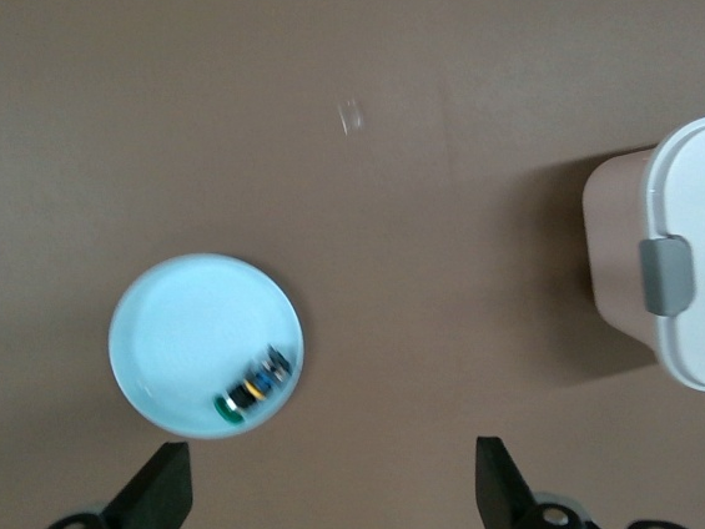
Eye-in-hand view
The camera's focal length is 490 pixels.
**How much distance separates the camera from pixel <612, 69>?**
Roughly 20.2 in from the viewpoint.

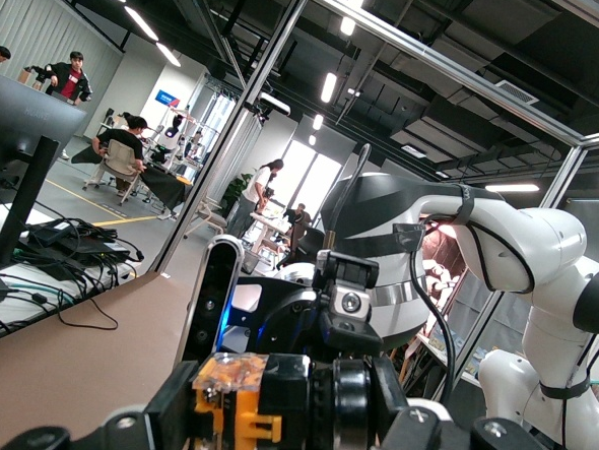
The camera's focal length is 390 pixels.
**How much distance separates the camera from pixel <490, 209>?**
Roughly 19.3 in from the viewpoint.

